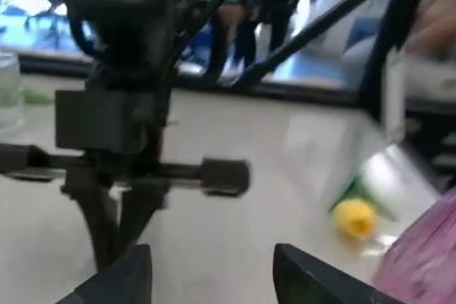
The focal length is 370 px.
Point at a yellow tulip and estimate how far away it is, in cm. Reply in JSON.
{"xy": [355, 215], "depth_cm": 32.5}
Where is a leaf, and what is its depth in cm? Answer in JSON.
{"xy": [34, 98], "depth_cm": 54.2}
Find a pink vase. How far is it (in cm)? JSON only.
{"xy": [444, 261], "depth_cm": 23.9}
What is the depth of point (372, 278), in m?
0.306
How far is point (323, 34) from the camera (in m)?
0.604
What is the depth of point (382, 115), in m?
0.590
